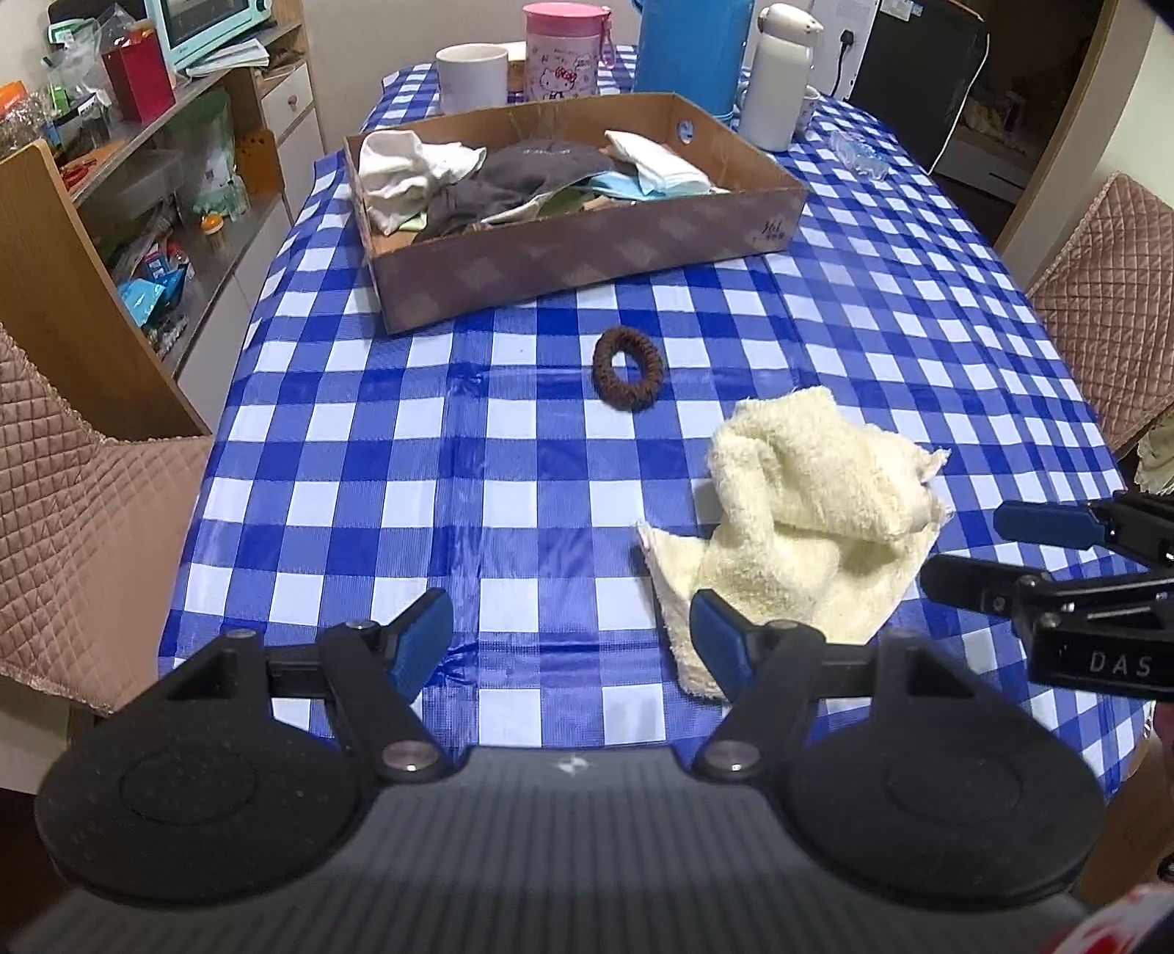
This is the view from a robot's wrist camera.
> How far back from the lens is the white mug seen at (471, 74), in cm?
47.4 cm.
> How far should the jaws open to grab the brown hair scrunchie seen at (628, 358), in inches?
1.7 in.
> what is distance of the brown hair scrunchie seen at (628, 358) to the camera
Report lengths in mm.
341 mm.
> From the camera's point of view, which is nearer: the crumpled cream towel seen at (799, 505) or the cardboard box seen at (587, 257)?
The crumpled cream towel.
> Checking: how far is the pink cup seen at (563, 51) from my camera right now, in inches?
18.4 in.
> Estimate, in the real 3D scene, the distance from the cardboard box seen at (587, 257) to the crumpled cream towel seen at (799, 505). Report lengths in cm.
21.2 cm.
